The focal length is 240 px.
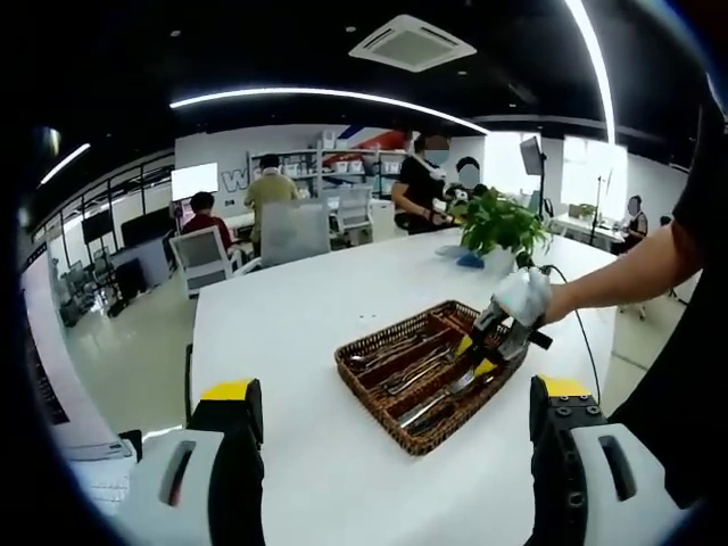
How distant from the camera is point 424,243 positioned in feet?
4.280

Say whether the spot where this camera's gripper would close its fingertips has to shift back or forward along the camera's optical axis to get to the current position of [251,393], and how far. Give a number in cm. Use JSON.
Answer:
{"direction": "back", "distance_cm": 3.7}

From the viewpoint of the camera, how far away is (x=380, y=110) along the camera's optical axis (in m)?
4.376

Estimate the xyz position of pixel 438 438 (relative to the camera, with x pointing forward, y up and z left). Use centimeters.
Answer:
(29.0, -23.6, -7.8)

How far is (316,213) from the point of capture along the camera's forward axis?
144.2cm

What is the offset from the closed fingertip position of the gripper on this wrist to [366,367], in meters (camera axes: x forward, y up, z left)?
(0.329, -0.128, 0.035)

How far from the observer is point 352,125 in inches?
181.13

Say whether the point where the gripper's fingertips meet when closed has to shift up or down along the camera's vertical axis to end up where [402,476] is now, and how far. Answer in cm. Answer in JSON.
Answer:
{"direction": "down", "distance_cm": 23.1}

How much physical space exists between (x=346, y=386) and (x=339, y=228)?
265.6 cm

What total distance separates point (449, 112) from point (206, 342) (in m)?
5.647

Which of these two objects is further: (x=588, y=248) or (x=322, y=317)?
(x=588, y=248)

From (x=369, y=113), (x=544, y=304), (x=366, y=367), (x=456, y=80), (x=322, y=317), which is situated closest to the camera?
(x=544, y=304)

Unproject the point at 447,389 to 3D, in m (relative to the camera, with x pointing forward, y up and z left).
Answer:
(0.405, -0.209, -0.116)

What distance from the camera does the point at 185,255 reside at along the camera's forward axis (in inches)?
53.17

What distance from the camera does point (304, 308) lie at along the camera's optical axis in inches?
26.84

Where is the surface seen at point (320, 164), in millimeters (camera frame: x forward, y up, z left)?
(4500, 2406, 1383)

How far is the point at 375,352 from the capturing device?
0.501 meters

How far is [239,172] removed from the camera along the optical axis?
3759mm

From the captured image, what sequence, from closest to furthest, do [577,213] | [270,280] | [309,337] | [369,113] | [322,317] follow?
[309,337]
[322,317]
[270,280]
[577,213]
[369,113]

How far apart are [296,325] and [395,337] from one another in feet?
0.886

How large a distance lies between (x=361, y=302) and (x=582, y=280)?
1.932ft

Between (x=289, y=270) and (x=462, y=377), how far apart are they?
0.815m

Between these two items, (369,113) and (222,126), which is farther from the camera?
(369,113)

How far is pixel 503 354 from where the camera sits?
0.352 meters

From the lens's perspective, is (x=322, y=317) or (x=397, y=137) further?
(x=397, y=137)

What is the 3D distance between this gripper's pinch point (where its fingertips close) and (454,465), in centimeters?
28.6

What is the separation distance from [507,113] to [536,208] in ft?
11.537
